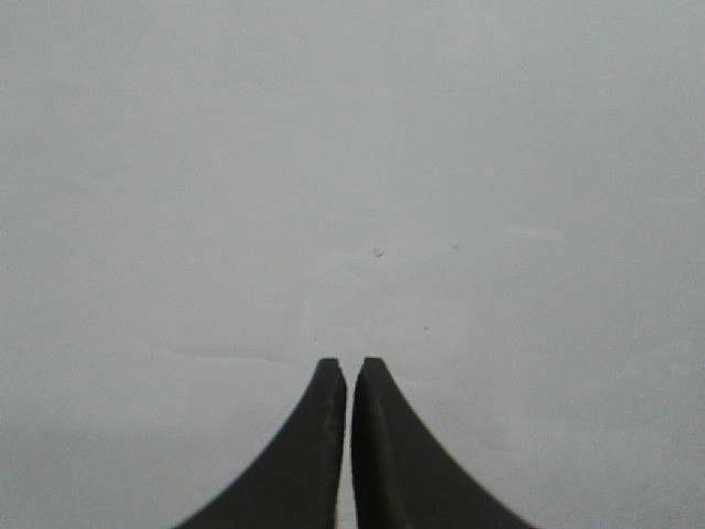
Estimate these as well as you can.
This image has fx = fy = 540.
- Work out how far point (172, 303) is from the camera's viewpoint. [cm]
- 20.2cm.
- In this picture, how far from the camera is point (459, 251) (cm)?
- 21.5cm.
- Could you tell me how far apart point (169, 153) and point (633, 290) really are (cm)?
- 19.4cm.
- Can you tell how far point (633, 290) is from the camera (cm)?
- 22.5cm.
